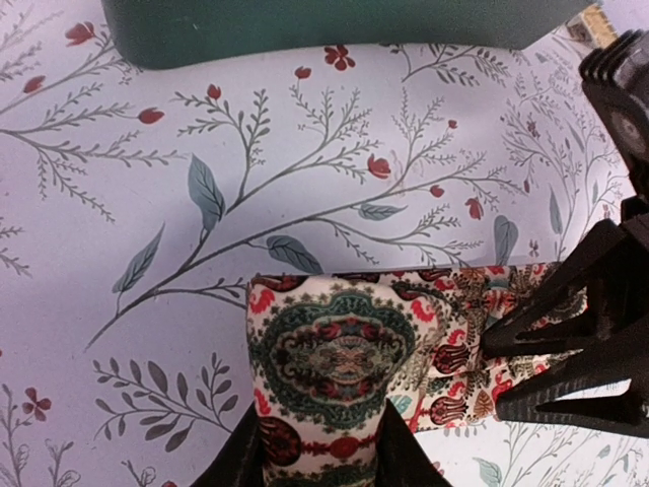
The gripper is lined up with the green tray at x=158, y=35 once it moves 5.8 cm to the left and 10.9 cm up.
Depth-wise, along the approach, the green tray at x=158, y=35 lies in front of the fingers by 5.7 cm.
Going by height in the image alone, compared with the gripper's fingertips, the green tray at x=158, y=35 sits higher.
